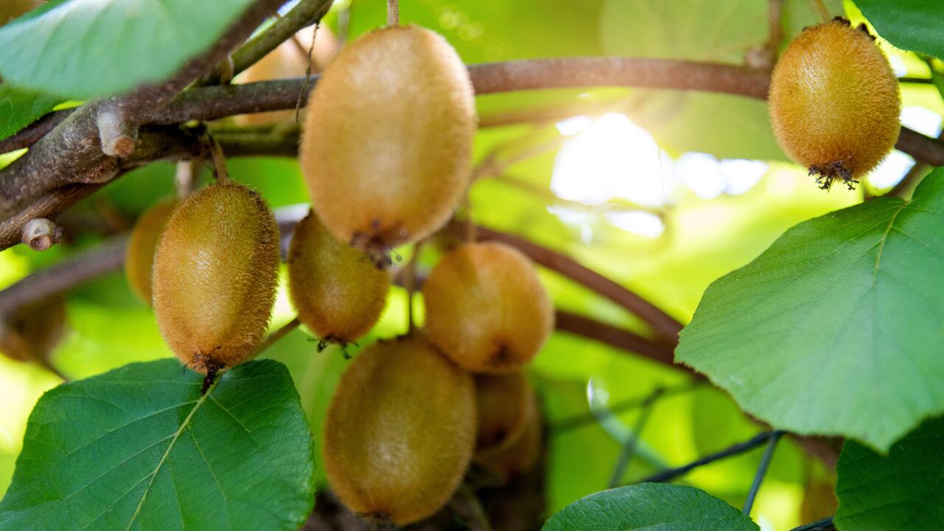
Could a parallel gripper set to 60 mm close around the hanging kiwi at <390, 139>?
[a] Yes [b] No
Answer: [a]
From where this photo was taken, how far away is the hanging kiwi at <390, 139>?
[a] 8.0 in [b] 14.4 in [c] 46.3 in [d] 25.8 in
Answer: [b]
